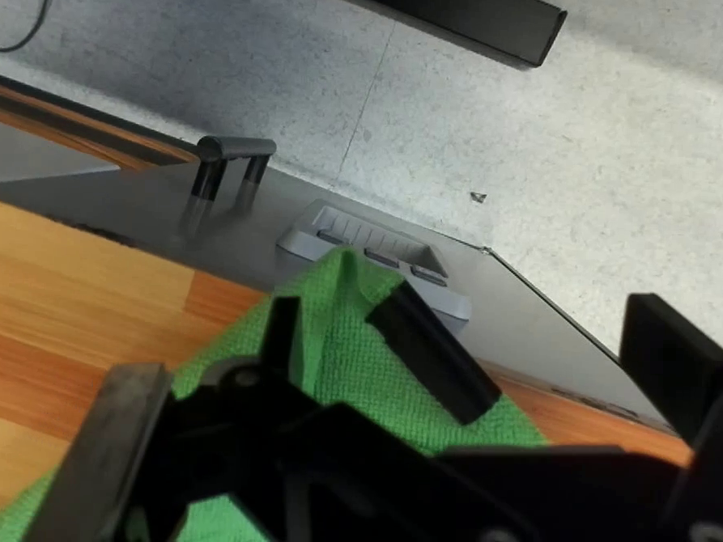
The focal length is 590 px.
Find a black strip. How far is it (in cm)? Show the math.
Position in the image: (435, 355)
Opposite edges: (385, 299), (483, 414)
Size in the image = √((483 − 385)² + (414 − 299)²) = 151 px
Actual size ≈ 4.9 cm
Depth = focal length × actual size / size in the image = 590 × 4.9 / 151 = 19.1 cm
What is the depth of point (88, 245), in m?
0.203
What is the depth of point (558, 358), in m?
0.282
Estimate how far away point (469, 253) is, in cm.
66.3
